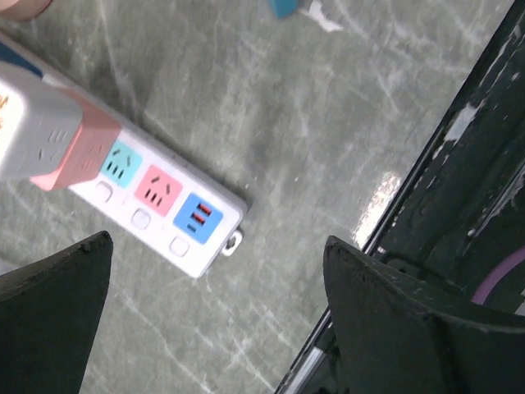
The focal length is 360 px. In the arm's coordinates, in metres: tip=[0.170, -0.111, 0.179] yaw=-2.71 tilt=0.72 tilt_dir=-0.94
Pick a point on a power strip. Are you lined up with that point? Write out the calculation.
Power strip: pixel (180, 213)
Where the gripper would land if lowered straight down: (259, 183)
Gap right in the picture ≈ -0.064 m
Gap up in the picture ≈ -0.024 m
Picture right, in the arm's axes = (cos(yaw), sin(yaw)) = (cos(-2.71), sin(-2.71)) = (-0.908, -0.418)
Picture up, in the arm's axes = (-sin(yaw), cos(yaw)) = (0.418, -0.908)
Move = gap right × picture right + gap up × picture up = -0.064 × (-0.908, -0.418) + (-0.024) × (0.418, -0.908) = (0.048, 0.049) m
Target = tip + move = (0.170, -0.111) + (0.048, 0.049) = (0.218, -0.062) m
Length of the move = √(0.048² + 0.049²) = 0.069 m
Lined up (within 0.02 m)? 0.069 ≥ 0.02, so no
